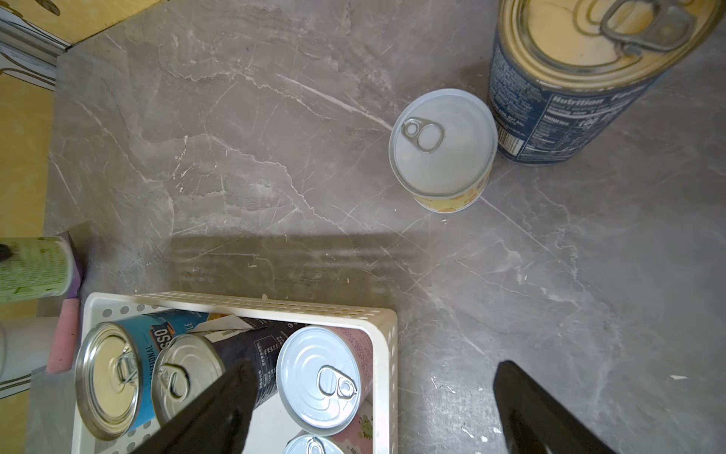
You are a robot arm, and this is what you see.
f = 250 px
From the lens, the tall blue can @ column 581, row 78 is about 11.9 centimeters away.
The short yellow can @ column 441, row 145 and the surface at column 284, row 45 are 26.2 centimeters apart.
The z-distance from the camera to the surface at column 284, row 45 is 32.2 centimeters.
The depth of the surface at column 576, row 116 is 13.5 centimeters.
Seen from the camera, the short yellow can @ column 441, row 145 lies at a depth of 18.7 centimeters.
Measured point to point, the tall blue can @ column 581, row 78 and the surface at column 128, row 222 are 55.1 centimeters apart.
The depth of the surface at column 344, row 16 is 29.7 centimeters.
In this image, the depth of the surface at column 604, row 328 is roughly 19.5 centimeters.
